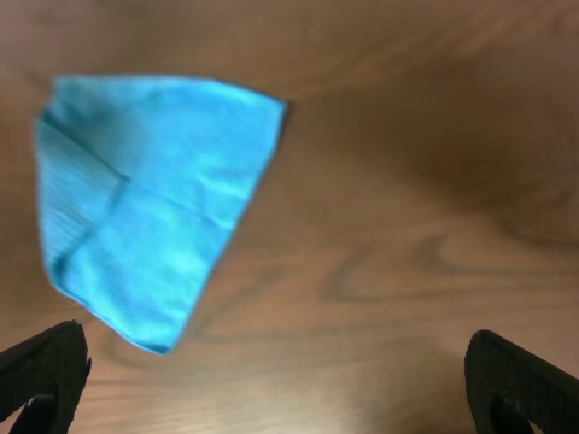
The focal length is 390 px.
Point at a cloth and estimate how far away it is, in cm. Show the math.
Location: (155, 144)
Edges: (74, 299), (184, 79)
Apparent size = √((184 - 74)² + (299 - 79)²) = 246 px
True size ≈ 27.9 cm
Depth = focal length × true size / apparent size = 390 × 27.9 / 246 = 44.2 cm
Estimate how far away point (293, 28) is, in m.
0.465
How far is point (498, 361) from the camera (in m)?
0.082
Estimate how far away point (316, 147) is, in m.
0.418
